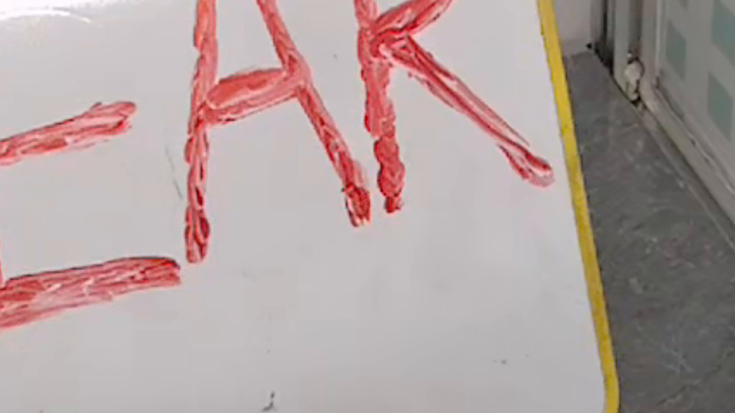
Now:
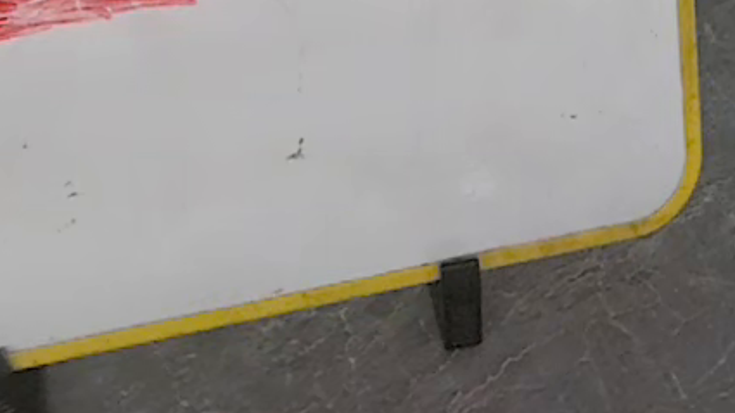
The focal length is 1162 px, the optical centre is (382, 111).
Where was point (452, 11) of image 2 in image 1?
[392, 277]
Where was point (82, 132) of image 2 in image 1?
[89, 397]
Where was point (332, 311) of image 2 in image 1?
out of view
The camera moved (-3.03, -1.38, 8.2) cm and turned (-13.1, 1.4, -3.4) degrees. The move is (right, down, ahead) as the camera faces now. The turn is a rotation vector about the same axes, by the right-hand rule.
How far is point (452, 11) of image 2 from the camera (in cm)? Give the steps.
Match in image 1: (392, 277)
Lens distortion: small, but non-square pixels can throw off triangulation
Estimated depth ≈ 38.0 cm
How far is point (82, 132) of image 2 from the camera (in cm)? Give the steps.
Match in image 1: (89, 397)
Lens distortion: small, but non-square pixels can throw off triangulation
Estimated depth ≈ 36.5 cm
